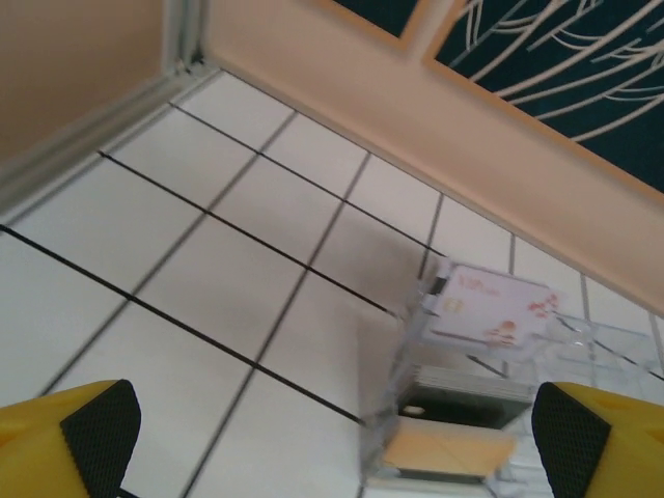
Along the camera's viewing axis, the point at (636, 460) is 0.064 meters out.
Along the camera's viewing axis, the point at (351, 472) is 0.270 meters out.
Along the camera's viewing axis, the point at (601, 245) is 0.506 meters out.
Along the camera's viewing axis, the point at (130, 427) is 0.092 meters out.
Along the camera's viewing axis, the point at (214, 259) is 0.327 meters out.
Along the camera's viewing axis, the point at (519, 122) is 0.448 meters out.
